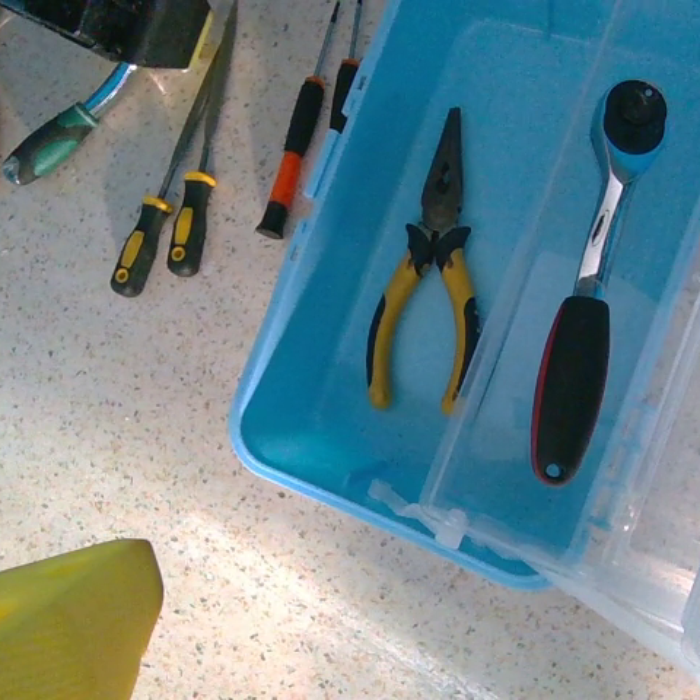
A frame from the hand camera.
Query: If the robot clears objects from left to right in the image, which does it pick first, the orange-handled screwdriver @ (308, 105) or the yellow-handled pliers @ (435, 241)?
Options: the orange-handled screwdriver | the yellow-handled pliers
Result: the orange-handled screwdriver
Query: Pushing the yellow-handled pliers @ (435, 241) over toward the orange-handled screwdriver @ (308, 105): right or left, camera view?
Options: left | right
Result: left
Query: If the photo were a map with north at the top, would the orange-handled screwdriver @ (308, 105) be south of the yellow-handled pliers @ (435, 241)?
Options: no | yes
Result: no
